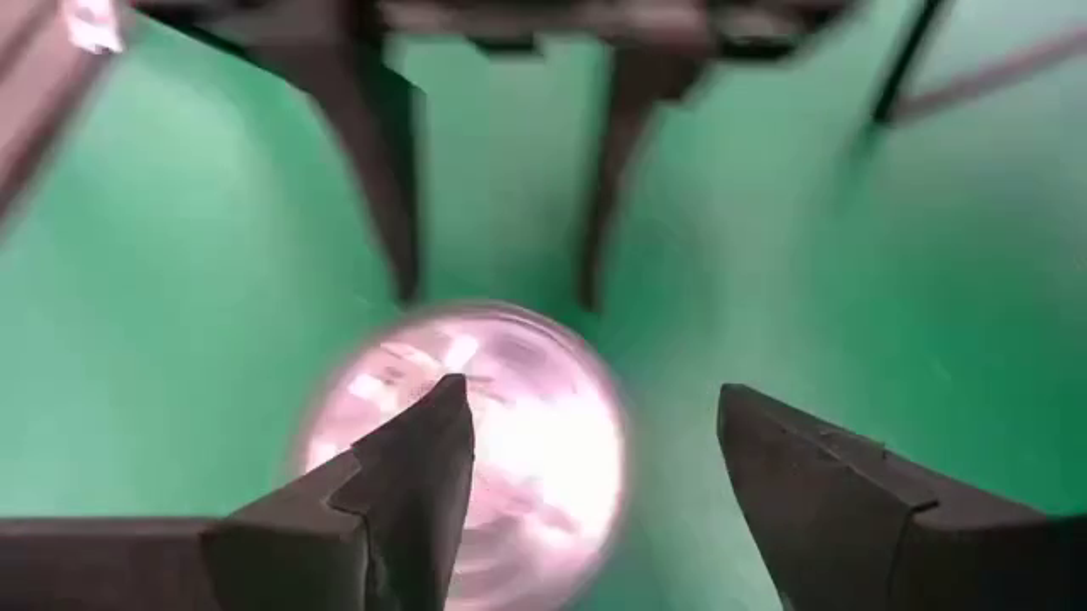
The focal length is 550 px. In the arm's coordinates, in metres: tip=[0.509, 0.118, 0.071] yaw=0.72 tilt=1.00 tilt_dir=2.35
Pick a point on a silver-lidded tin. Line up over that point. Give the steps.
Silver-lidded tin: pixel (546, 503)
Spot straight below the gripper: (604, 486)
Error right in the image: about -0.016 m
Error up in the image: about -0.005 m
Image right, in the arm's axes = (cos(yaw), sin(yaw)) = (cos(0.72), sin(0.72)) = (0.752, 0.659)
Image up, in the arm's axes = (-sin(yaw), cos(yaw)) = (-0.659, 0.752)
Move = error right * image right + error up * image up = -0.016 * (0.752, 0.659) + (-0.005) * (-0.659, 0.752) = (-0.009, -0.014) m
Target = tip + move = (0.509, 0.118) + (-0.009, -0.014) = (0.500, 0.104) m
Length of the move = sqrt((-0.009)^2 + (-0.014)^2) = 0.017 m
Lined up before moving (within 0.02 m)? 0.017 < 0.02, so yes
